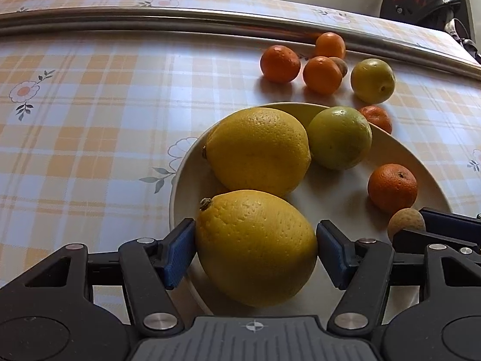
the lemon at (255, 244) grip opening (mm):
49
